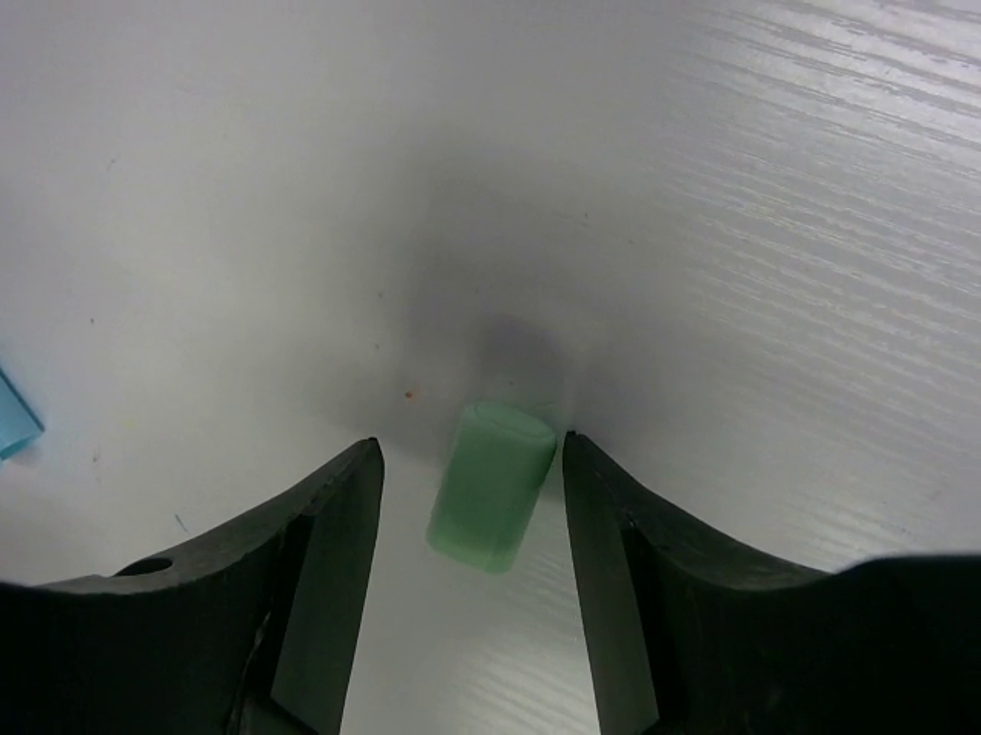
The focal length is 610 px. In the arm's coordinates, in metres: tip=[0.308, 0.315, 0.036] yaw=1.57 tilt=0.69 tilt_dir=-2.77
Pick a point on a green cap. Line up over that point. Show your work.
Green cap: at (491, 487)
Where the gripper would land: (472, 450)
Error right in the image ≈ 0.006 m
Error up in the image ≈ -0.007 m
Image right, in the arm's axes = (cos(yaw), sin(yaw)) = (cos(1.57), sin(1.57)) = (0.001, 1.000)
Image up, in the arm's axes = (-sin(yaw), cos(yaw)) = (-1.000, 0.001)
Move = error right × image right + error up × image up = 0.006 × (0.001, 1.000) + (-0.007) × (-1.000, 0.001) = (0.007, 0.006) m
New position = tip + move = (0.308, 0.315) + (0.007, 0.006) = (0.315, 0.321) m
Distance to move = √(0.007² + 0.006²) = 0.009 m
Lined up before moving (within 0.02 m)? 0.009 < 0.02, so yes
